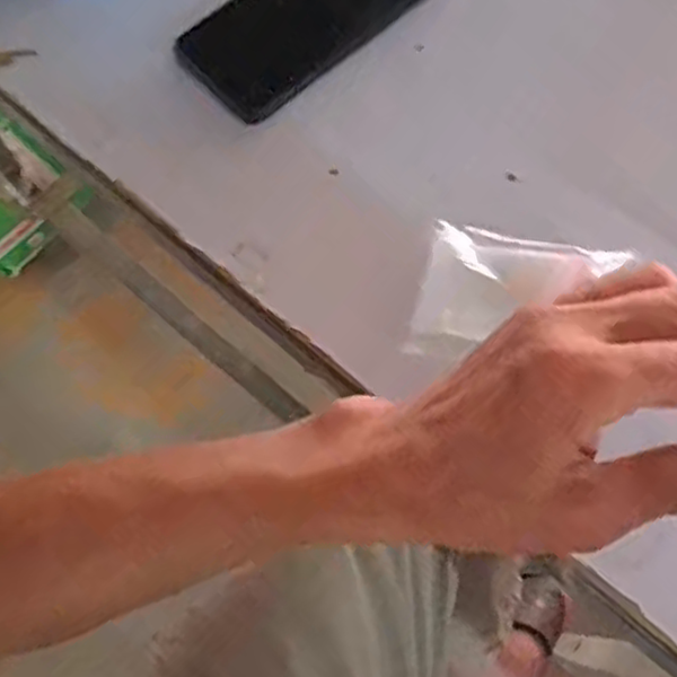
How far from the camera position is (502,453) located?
0.25 meters

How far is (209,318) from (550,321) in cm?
94.0

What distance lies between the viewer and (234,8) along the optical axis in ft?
1.50

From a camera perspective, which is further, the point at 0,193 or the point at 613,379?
the point at 0,193

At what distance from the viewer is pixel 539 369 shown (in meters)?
0.24

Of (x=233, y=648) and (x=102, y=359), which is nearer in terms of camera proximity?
(x=233, y=648)

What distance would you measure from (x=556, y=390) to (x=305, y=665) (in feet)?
0.93

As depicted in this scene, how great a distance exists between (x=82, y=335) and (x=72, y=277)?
0.308 feet

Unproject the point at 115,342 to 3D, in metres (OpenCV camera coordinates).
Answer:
(-0.343, 0.005, 1.224)

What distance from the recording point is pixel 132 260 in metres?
1.15

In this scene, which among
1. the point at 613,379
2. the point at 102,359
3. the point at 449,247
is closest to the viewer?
the point at 613,379

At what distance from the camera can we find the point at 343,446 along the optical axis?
0.949 ft

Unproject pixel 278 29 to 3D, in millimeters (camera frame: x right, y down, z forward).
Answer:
(-35, -181, 450)

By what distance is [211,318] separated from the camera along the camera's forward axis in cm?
115.5

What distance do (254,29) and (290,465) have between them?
28.0cm

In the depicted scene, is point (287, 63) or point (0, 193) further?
point (0, 193)

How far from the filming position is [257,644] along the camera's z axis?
45.1 cm

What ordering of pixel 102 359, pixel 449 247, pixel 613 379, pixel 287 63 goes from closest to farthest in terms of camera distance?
pixel 613 379 < pixel 449 247 < pixel 287 63 < pixel 102 359

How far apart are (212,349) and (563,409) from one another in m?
0.97

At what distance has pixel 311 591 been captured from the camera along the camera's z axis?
0.46m

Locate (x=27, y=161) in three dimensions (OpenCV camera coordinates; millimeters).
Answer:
(-427, -244, 1089)

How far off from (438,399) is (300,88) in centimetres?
24.8

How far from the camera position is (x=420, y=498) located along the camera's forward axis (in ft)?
0.85
